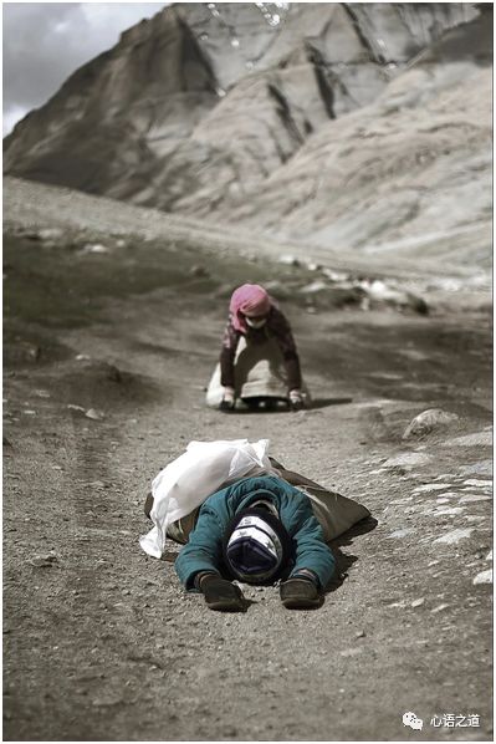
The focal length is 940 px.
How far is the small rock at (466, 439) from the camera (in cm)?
593.9
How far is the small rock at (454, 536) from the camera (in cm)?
426.2
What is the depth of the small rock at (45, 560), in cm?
421.5
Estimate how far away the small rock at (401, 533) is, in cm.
449.6
